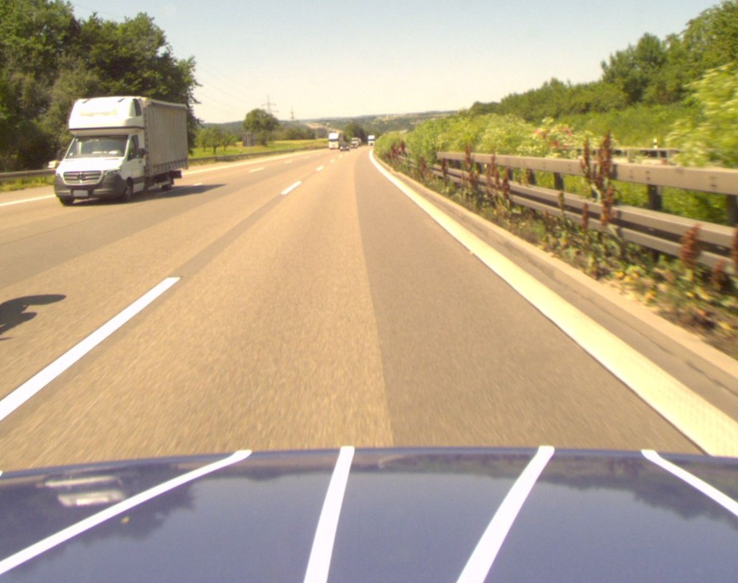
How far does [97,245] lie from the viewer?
1023 centimetres

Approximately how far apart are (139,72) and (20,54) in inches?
410

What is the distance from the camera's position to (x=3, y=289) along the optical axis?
7.19 metres

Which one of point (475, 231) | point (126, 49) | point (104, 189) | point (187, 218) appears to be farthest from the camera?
point (126, 49)

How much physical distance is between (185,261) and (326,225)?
3639mm

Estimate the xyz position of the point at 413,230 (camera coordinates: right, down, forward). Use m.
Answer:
(0.77, -1.14, 10.85)

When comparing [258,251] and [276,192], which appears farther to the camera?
[276,192]

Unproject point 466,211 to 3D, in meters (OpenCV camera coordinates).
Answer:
(1.95, -1.66, 12.06)

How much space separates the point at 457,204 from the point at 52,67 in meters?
50.1

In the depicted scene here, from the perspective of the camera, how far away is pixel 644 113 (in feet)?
175

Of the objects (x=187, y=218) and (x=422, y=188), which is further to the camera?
(x=422, y=188)

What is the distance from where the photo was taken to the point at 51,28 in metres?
49.5

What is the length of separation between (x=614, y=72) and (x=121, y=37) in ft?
184

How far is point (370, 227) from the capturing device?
11.5 m

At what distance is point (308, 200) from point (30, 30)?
154 feet

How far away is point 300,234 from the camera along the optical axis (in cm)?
1087

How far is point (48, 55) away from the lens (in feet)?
163

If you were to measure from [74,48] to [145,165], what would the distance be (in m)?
40.5

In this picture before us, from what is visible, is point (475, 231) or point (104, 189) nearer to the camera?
point (475, 231)

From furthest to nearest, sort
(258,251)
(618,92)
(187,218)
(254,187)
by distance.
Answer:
(618,92) > (254,187) > (187,218) > (258,251)

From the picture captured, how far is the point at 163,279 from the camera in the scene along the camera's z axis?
7.60 meters

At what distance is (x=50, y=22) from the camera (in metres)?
48.7

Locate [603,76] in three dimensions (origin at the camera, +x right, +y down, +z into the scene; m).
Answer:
(30.90, -28.31, 75.03)
